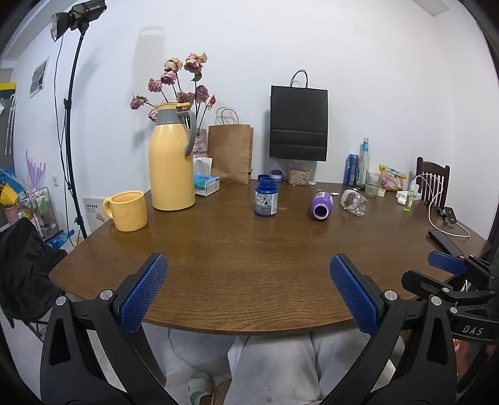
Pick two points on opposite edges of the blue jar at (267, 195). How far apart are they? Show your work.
Actual size: about 6.3 cm
Edges: (254, 195), (278, 196)
Size in the image = sqrt((278 - 254)^2 + (196 - 195)^2) = 24 px
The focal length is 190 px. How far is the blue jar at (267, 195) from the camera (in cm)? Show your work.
Depth = focal length * actual size / size in the image = 190 * 6.3 / 24 = 49.9 cm
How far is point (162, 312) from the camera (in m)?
0.207
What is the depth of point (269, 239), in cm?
40.9
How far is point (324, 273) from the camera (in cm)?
29.9
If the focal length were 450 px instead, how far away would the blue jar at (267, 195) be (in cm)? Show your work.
Depth = focal length * actual size / size in the image = 450 * 6.3 / 24 = 118.1 cm
